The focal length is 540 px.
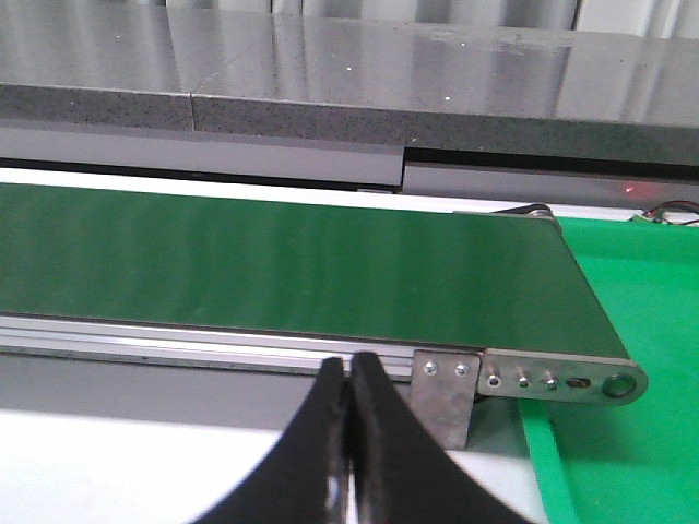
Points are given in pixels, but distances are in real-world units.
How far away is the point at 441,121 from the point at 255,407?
1.123 ft

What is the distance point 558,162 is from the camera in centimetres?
57.1

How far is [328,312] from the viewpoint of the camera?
11.39 inches

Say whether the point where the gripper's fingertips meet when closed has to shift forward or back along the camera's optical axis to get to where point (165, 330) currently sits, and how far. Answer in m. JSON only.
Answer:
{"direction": "forward", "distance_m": 0.160}

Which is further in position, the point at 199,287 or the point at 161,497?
the point at 199,287

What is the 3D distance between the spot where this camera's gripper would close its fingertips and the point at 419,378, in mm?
168

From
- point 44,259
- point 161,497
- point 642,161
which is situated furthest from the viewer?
point 642,161

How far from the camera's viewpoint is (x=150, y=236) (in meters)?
0.349

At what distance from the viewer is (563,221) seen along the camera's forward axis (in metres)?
0.480

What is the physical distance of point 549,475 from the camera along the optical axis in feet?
0.855

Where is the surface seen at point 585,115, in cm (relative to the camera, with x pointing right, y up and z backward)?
(23.9, 13.4, -53.9)

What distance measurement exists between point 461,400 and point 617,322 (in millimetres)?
190

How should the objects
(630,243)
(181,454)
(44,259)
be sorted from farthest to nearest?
(630,243) → (44,259) → (181,454)

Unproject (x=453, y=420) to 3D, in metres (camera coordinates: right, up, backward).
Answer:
(0.058, -0.092, -0.290)

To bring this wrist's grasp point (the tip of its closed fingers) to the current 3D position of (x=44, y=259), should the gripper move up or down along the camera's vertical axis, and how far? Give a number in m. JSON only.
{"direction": "up", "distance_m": 0.026}

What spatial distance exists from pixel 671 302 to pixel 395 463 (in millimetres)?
436

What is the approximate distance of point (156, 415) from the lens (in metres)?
0.313

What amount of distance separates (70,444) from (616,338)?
0.296 m

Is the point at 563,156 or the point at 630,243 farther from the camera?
the point at 563,156

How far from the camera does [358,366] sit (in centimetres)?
10.6

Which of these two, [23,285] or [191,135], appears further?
[191,135]

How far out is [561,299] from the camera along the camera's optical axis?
0.308m

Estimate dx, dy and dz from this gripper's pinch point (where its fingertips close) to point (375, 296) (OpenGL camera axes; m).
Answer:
(0.014, 0.005, -0.187)

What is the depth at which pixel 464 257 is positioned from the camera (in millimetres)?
343

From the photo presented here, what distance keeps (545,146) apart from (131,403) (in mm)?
438

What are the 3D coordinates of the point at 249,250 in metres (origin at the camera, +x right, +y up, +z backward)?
(-0.061, -0.001, -0.339)

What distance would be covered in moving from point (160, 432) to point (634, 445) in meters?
0.267
